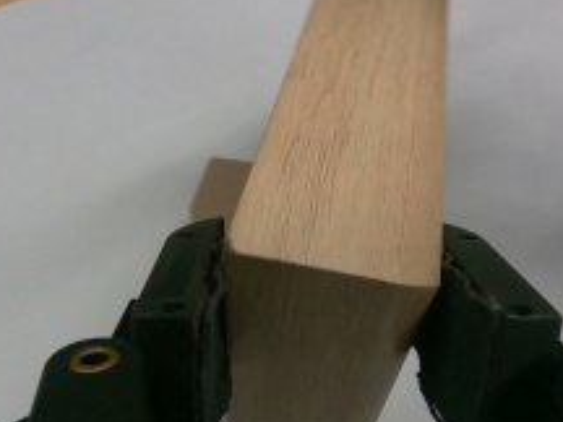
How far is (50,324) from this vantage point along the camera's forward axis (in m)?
0.202

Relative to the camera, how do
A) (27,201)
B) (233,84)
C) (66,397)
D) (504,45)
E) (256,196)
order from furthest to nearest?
1. (504,45)
2. (233,84)
3. (27,201)
4. (256,196)
5. (66,397)

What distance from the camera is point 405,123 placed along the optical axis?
9.7cm

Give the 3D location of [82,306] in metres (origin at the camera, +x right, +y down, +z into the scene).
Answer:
(-0.075, 0.036, 0.208)

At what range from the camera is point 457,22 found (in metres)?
0.373

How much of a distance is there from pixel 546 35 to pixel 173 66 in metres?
0.234

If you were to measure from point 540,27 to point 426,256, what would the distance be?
1.149 feet

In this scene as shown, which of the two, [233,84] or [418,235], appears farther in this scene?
[233,84]

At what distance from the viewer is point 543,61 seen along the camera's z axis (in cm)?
34.6

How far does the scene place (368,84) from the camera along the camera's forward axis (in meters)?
0.102

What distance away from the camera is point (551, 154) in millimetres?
285

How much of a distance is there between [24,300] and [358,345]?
0.541ft

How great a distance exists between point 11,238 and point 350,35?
174 mm

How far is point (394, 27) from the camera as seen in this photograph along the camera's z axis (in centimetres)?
12.0

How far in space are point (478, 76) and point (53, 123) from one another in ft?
0.763

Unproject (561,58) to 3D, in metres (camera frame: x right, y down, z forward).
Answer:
(0.168, -0.091, 0.348)

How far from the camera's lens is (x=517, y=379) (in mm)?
73

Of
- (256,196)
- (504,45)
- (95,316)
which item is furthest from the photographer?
(504,45)

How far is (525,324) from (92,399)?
53mm

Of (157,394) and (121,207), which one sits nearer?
(157,394)

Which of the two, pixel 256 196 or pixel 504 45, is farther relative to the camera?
pixel 504 45

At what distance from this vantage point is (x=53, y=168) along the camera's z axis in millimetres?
258

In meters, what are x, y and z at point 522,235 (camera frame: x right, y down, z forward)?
(0.104, 0.011, 0.245)
